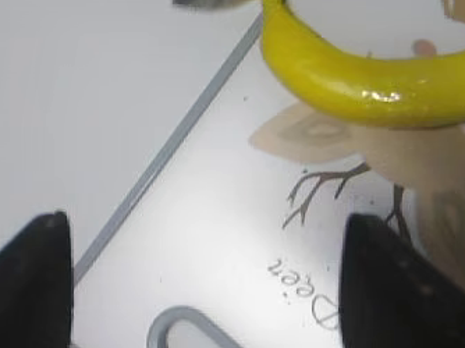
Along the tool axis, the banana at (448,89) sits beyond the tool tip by 214 mm.
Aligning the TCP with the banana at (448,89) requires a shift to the right.
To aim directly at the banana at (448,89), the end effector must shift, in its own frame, down.
